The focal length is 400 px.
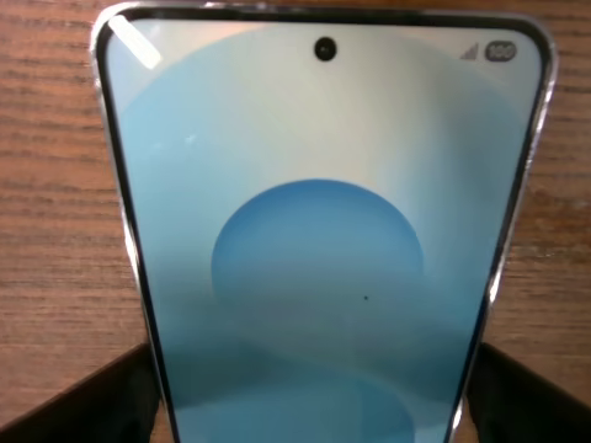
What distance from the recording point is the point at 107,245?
0.086m

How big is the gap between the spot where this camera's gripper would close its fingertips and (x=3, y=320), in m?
0.073

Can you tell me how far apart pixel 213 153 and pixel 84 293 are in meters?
0.050

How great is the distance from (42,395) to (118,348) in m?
0.028

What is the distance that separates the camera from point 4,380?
0.104 metres

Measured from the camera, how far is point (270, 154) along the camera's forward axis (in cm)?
6.5

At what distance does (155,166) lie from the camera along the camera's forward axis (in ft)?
0.221

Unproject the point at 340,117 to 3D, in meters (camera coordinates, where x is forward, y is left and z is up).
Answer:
(0.062, -0.007, 0.016)

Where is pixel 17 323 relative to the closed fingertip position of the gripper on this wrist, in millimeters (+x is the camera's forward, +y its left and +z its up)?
(0, 69, 10)

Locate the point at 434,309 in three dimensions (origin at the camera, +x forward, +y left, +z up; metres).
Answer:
(0.077, -0.028, -0.017)

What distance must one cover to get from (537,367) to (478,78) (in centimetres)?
7.8

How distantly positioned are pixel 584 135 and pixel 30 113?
0.103 metres

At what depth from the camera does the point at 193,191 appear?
0.225ft

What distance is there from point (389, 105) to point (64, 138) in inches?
2.34

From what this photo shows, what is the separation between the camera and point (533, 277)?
8.6 cm

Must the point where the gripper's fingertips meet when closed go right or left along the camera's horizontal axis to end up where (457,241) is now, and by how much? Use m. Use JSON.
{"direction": "right", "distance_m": 0.025}

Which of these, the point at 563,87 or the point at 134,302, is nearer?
the point at 563,87

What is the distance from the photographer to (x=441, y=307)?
77 millimetres

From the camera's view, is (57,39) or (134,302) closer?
(57,39)

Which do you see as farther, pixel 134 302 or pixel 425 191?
pixel 134 302

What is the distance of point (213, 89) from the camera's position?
6.2 cm

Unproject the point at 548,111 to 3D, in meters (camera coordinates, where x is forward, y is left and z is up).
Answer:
(0.071, -0.047, 0.020)

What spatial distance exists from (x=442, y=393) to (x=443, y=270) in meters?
0.034

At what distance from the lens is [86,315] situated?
94mm
